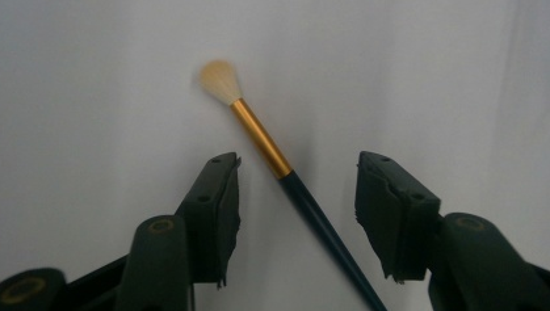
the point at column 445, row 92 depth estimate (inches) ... 5.6
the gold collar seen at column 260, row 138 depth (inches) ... 4.6
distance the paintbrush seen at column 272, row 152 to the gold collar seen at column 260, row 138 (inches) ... 0.3
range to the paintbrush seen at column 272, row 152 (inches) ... 4.6
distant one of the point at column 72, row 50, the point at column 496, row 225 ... point at column 496, row 225
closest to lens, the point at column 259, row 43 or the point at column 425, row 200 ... point at column 425, row 200
